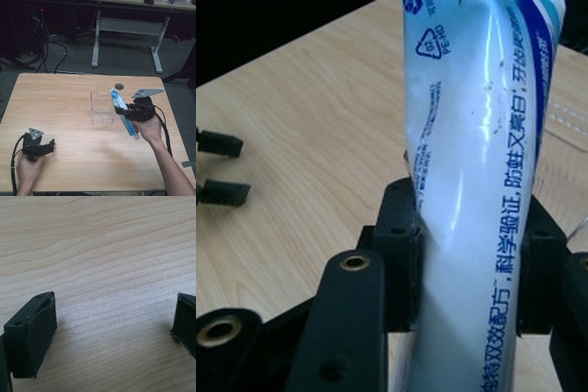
the spot at pixel (312, 156) to the spot at pixel (304, 262) depth separation: 7.8 centimeters
z offset the spot at pixel (544, 186) from the spot at pixel (291, 322): 24.0 centimeters
closer to viewer the spot at pixel (213, 190) vs the tube at (481, 154): The tube at (481, 154)
the spot at pixel (210, 163) depth beyond the spot at pixel (458, 334): 33.9 centimeters
